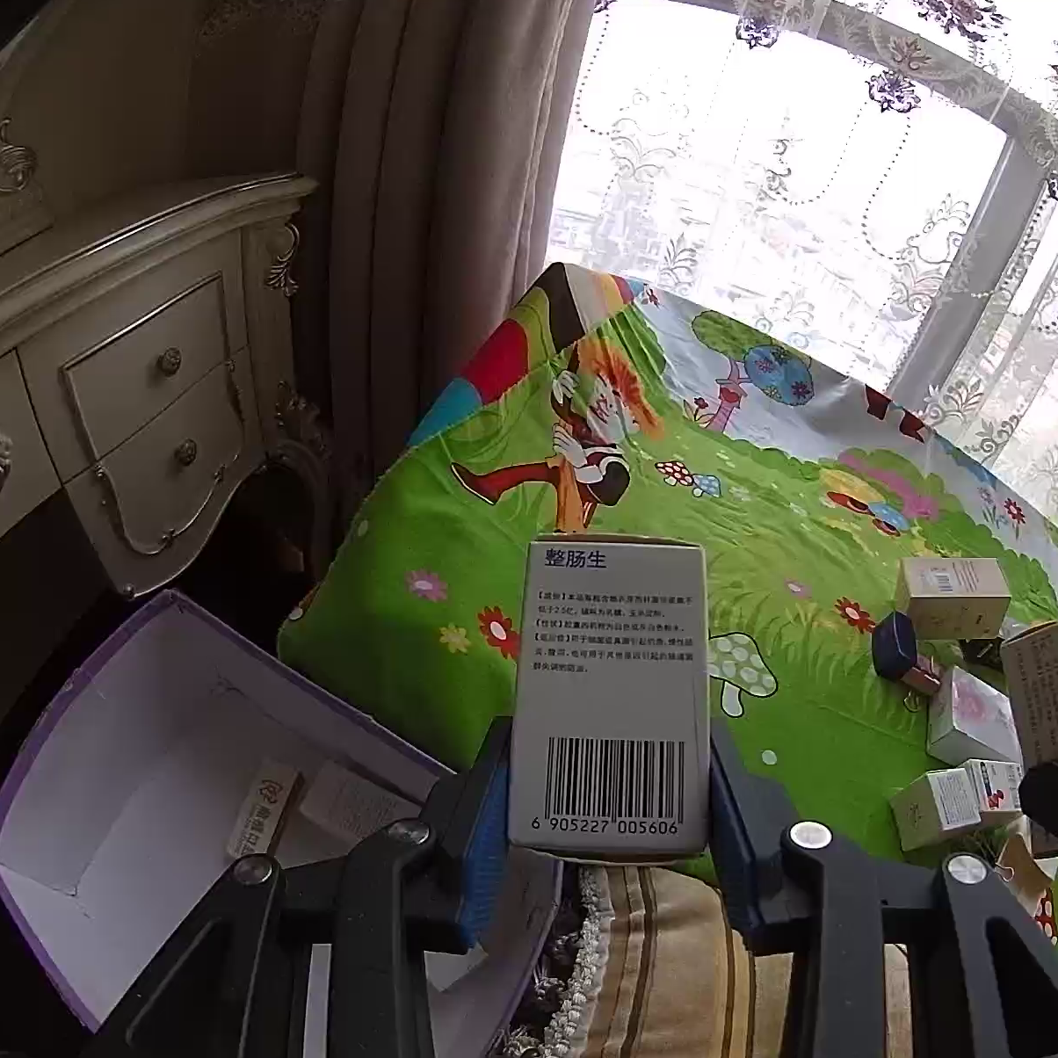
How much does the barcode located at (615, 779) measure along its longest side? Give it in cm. It's about 2.6 cm long.
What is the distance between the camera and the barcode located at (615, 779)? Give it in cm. It's 9.8 cm away.
